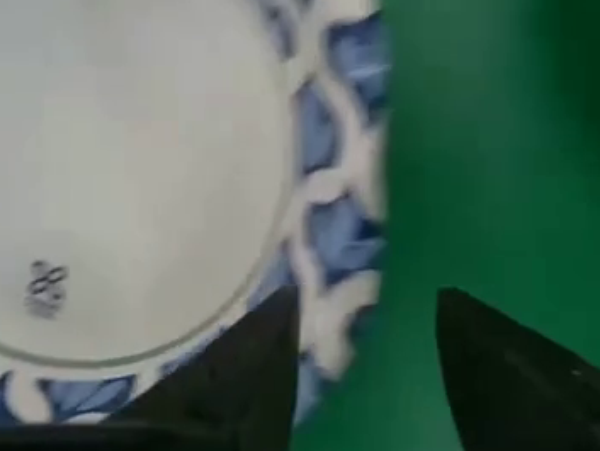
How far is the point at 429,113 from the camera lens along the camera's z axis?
6.06 inches

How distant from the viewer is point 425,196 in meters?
0.157

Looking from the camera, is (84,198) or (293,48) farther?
(84,198)

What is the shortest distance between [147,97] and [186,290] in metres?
0.055

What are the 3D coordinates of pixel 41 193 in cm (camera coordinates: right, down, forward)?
(-7.5, -0.9, 16.2)

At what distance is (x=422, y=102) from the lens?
0.154m

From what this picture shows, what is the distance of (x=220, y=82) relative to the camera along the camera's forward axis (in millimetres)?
148

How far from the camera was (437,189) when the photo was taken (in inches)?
6.16

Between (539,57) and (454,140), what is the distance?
3.2cm

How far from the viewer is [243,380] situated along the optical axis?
0.069 m

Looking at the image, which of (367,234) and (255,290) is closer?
(367,234)

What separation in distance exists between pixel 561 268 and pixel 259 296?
0.087 m

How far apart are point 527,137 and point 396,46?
0.045 meters

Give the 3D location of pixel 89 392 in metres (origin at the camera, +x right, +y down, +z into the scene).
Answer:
(-0.060, 0.047, 0.159)

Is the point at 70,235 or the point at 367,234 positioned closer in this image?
the point at 367,234

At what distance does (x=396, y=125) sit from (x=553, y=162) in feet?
0.148

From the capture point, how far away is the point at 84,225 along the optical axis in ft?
0.534

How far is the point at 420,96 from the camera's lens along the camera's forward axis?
0.504ft

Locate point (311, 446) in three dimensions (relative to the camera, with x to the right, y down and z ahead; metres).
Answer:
(0.004, 0.068, 0.172)

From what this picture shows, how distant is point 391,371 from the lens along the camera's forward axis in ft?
0.542

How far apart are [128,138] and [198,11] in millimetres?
41
